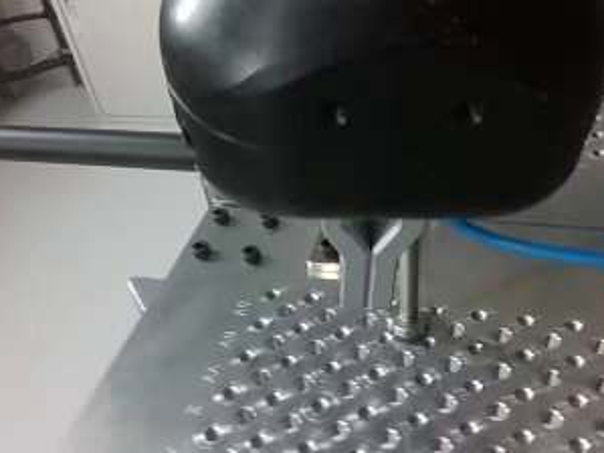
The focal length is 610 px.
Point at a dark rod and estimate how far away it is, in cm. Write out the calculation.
Location: (154, 150)
Edge pixels: (39, 161), (41, 128)
Size in the image = sqrt((41 - 39)**2 + (161 - 128)**2) = 33 px
Physical size ~ 2.7 cm
Depth = focal length * physical size / size in the image = 610 * 2.7 / 33 = 49.9 cm
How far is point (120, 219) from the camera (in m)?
1.552
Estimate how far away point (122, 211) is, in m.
1.575
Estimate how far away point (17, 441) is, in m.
1.137
